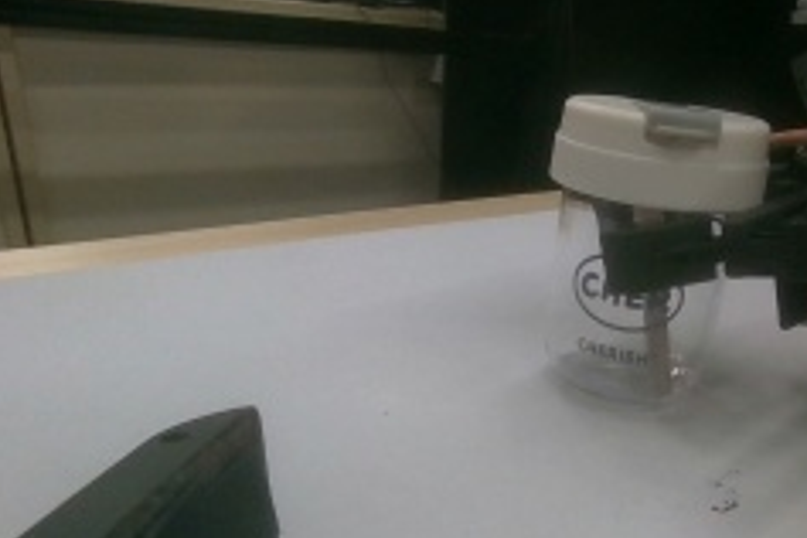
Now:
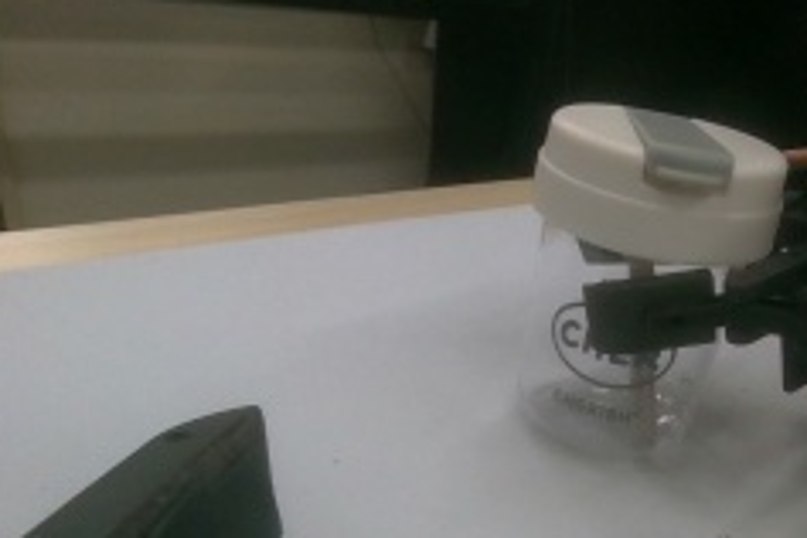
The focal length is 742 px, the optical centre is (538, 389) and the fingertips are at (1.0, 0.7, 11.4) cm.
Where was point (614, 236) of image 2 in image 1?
[624, 190]
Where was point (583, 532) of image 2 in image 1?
[607, 464]
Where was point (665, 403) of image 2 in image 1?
[677, 356]
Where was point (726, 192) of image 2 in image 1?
[717, 145]
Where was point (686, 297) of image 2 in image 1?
[688, 236]
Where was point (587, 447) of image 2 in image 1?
[608, 393]
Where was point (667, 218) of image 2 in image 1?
[667, 169]
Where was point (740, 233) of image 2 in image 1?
[732, 182]
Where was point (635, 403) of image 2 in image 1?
[650, 345]
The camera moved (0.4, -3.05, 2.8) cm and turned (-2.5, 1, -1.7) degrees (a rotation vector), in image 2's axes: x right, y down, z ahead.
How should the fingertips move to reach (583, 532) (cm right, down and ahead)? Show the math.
Same point in image 1: (607, 464)
Lens distortion: small
With the camera's turn undone = (607, 464) rotated by (2.5, -1, 1.7) degrees = (592, 433)
Parallax in y = 433 - 532 = -99 px
Pixels from centre = 433 - 389 = 44 px
Depth = (focal length * move down - pixels from centre * move ahead) / parallax = (742 * (-3.05) - 44 * 2.8) / (-99) = (-2263.1 - 123.2) / (-99) = -2386.3 / (-99) = 24.1 cm
Right of the camera = (x - centre x) * depth / focal length = (583 - 538) * 24.1 / 742 = 1.5 cm
Down from the camera = (y - centre y) * depth / focal length = (532 - 389) * 24.1 / 742 = 4.6 cm
Offset = (right, down, depth) - fingertips = (1.5, 4.6, 24.1) - (1.0, 0.7, 11.4) = (0.5, 3.9, 12.7) cm
Between the fingers? no
